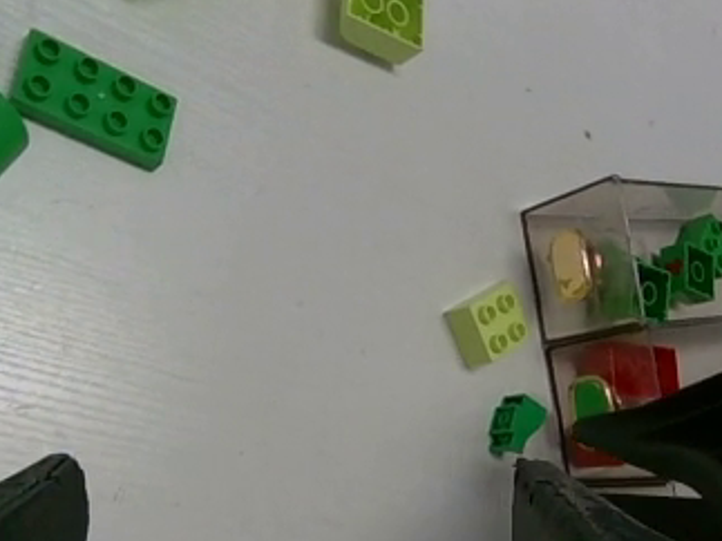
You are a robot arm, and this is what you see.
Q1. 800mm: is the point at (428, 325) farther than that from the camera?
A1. No.

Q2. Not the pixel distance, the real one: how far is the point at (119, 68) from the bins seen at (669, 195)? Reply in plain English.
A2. Best guess: 325mm.

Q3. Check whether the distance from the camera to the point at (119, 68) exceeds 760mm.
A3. No.

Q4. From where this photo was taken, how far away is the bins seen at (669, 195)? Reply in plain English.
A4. Roughly 531mm from the viewpoint.

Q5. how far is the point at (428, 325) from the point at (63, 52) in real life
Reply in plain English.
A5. It's about 213mm.

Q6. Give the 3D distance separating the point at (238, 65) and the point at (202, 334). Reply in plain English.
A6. The distance is about 128mm.

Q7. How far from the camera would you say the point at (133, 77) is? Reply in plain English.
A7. It's 365mm away.

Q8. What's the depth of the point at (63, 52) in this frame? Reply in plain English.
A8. Somewhere near 348mm.

